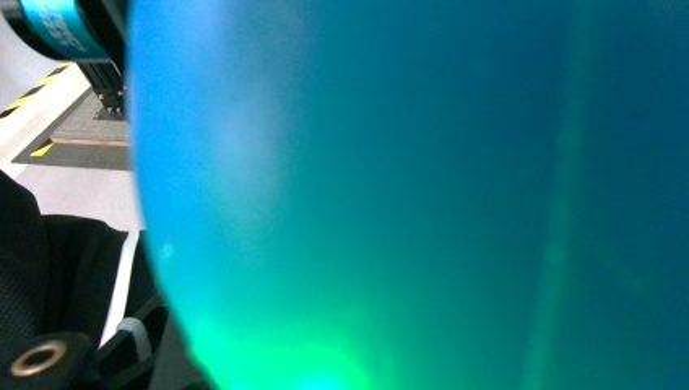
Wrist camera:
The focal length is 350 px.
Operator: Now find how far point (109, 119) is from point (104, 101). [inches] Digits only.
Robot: 3.7
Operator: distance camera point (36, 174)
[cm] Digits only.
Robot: 128.9
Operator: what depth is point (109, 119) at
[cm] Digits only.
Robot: 160.1
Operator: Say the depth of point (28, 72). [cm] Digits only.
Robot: 189.5
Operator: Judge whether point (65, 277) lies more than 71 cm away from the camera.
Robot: no
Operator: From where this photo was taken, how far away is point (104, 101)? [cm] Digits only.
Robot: 161.5
